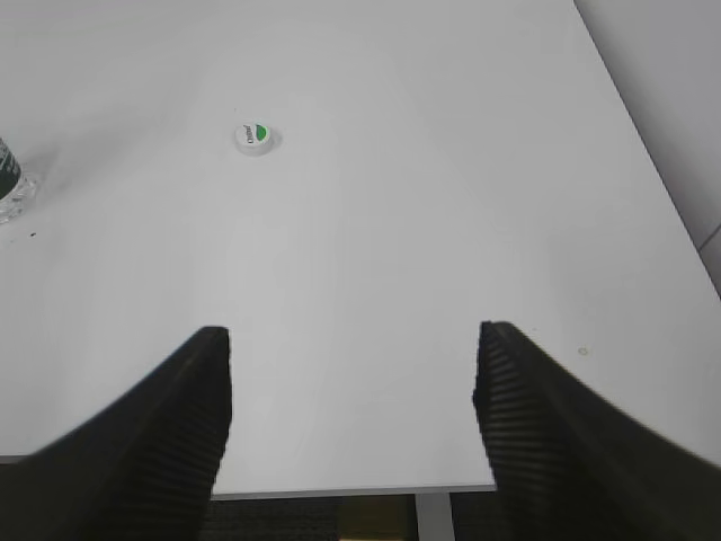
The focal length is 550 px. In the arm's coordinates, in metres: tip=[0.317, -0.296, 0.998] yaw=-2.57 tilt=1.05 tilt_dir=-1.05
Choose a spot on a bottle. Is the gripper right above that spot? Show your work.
Bottle: pixel (18, 186)
Going straight down, the gripper lands at: (319, 540)
Gap right in the picture ≈ -0.235 m
Gap up in the picture ≈ 0.244 m
Picture right, in the arm's axes = (cos(yaw), sin(yaw)) = (cos(-2.57), sin(-2.57)) = (-0.841, -0.541)
Picture up, in the arm's axes = (-sin(yaw), cos(yaw)) = (0.541, -0.841)
Move = gap right × picture right + gap up × picture up = -0.235 × (-0.841, -0.541) + 0.244 × (0.541, -0.841) = (0.330, -0.078) m
Goal = tip + move = (0.317, -0.296) + (0.330, -0.078) = (0.647, -0.374) m
Distance to move = √(0.330² + (-0.078)²) = 0.339 m
Lined up (within 0.02 m)? 0.339 ≥ 0.02, so no
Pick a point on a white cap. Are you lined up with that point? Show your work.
White cap: pixel (254, 140)
Going straight down, the gripper lands at: (319, 540)
Gap right in the picture ≈ -0.065 m
Gap up in the picture ≈ 0.315 m
Picture right, in the arm's axes = (cos(yaw), sin(yaw)) = (cos(-2.57), sin(-2.57)) = (-0.841, -0.541)
Picture up, in the arm's axes = (-sin(yaw), cos(yaw)) = (0.541, -0.841)
Move = gap right × picture right + gap up × picture up = -0.065 × (-0.841, -0.541) + 0.315 × (0.541, -0.841) = (0.225, -0.230) m
Goal = tip + move = (0.317, -0.296) + (0.225, -0.230) = (0.542, -0.526) m
Distance to move = √(0.225² + (-0.230)²) = 0.322 m
Lined up (within 0.02 m)? 0.322 ≥ 0.02, so no
